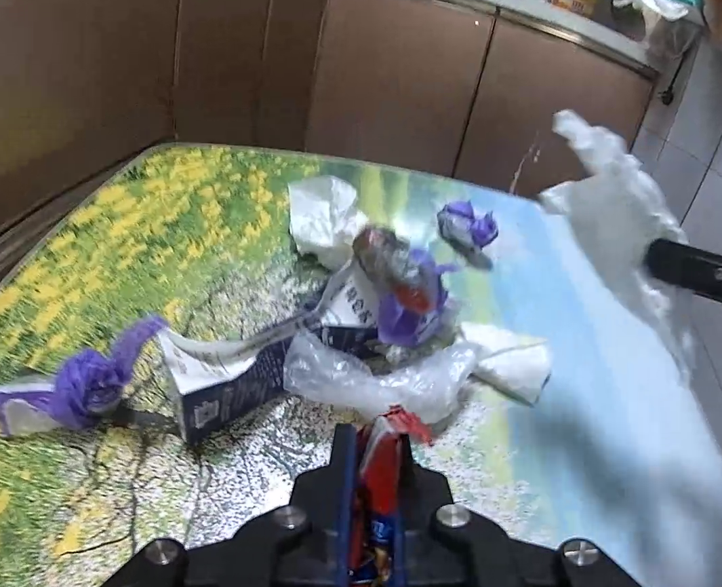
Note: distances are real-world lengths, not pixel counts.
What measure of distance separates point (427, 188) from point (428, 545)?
0.440 meters

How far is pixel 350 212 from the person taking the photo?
1.023 feet

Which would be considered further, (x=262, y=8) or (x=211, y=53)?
(x=262, y=8)

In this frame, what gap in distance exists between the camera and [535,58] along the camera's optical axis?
0.876 meters

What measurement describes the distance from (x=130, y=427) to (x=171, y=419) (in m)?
0.024

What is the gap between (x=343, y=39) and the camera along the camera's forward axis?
3.236ft

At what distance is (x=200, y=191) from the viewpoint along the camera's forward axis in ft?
1.289

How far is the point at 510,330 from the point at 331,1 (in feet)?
3.461

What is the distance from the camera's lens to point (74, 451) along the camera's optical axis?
6.48 inches

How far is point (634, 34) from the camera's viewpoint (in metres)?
0.832

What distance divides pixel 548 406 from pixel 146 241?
12.96 inches

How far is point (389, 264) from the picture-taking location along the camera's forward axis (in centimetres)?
20.4

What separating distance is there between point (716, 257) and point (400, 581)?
0.176m

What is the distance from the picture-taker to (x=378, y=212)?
0.404 m

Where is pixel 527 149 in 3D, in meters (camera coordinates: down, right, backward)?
(-0.397, 0.446, -1.022)

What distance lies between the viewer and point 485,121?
3.330 ft

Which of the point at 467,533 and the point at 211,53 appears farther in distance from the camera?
the point at 211,53

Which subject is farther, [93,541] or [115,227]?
[115,227]

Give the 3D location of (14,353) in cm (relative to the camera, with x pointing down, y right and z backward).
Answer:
(3.3, -22.7, -20.1)

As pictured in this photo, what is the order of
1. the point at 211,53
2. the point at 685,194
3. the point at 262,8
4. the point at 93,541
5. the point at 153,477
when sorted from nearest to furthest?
the point at 93,541
the point at 153,477
the point at 211,53
the point at 262,8
the point at 685,194

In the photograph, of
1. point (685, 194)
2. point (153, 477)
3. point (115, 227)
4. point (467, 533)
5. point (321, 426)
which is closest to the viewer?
point (467, 533)

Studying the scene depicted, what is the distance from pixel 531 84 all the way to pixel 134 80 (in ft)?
2.978

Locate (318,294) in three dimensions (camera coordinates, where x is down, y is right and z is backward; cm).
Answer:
(0.1, -3.0, -29.0)
